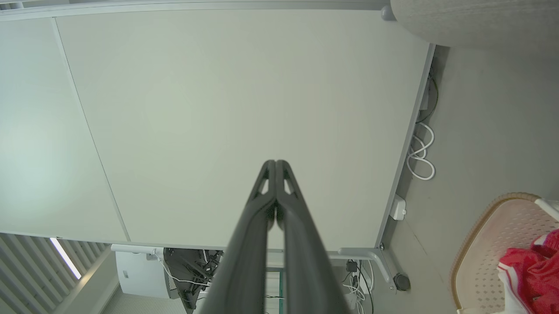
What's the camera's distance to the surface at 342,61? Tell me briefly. It's roughly 65.2 centimeters from the lens.
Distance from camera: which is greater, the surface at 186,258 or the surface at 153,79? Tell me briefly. The surface at 186,258, by depth.
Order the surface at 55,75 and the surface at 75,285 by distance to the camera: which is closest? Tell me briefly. Pretty sure it's the surface at 55,75.
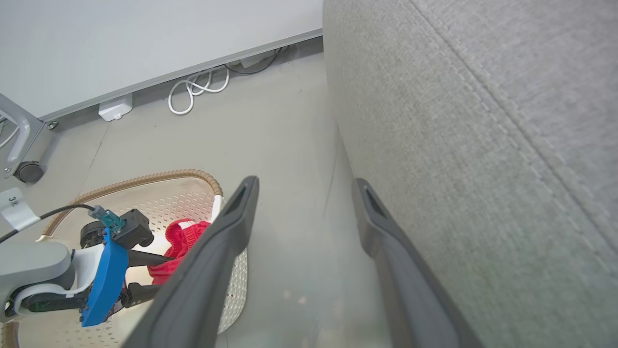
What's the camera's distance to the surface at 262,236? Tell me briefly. It's roughly 44.3 centimeters from the lens.
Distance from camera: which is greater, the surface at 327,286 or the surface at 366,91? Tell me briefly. The surface at 327,286, by depth.
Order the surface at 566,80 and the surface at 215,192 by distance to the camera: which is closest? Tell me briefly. Pretty sure it's the surface at 566,80.
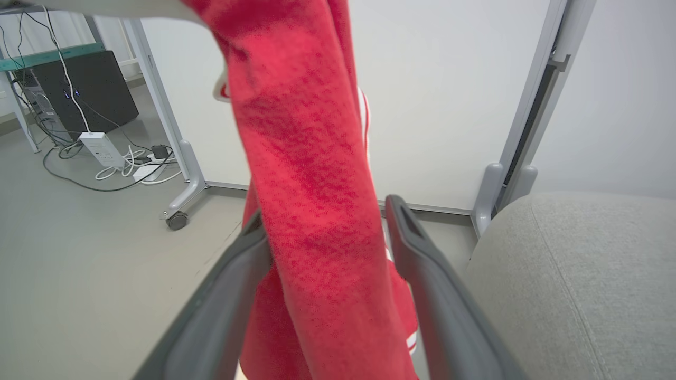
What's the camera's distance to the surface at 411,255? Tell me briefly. It's roughly 7.8 centimeters from the lens.
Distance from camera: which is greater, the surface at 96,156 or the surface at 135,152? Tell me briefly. The surface at 135,152, by depth.
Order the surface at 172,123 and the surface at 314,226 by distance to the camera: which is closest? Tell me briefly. Pretty sure it's the surface at 314,226.
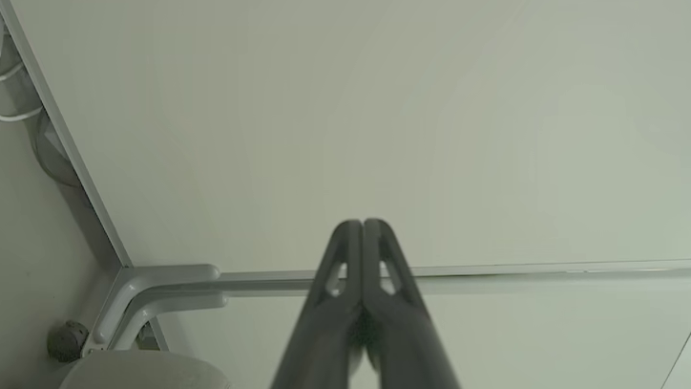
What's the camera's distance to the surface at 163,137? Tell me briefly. It's roughly 74.8 centimeters from the lens.
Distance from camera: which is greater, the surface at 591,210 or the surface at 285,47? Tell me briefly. The surface at 591,210, by depth.
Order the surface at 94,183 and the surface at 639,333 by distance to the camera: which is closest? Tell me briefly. Pretty sure it's the surface at 94,183.
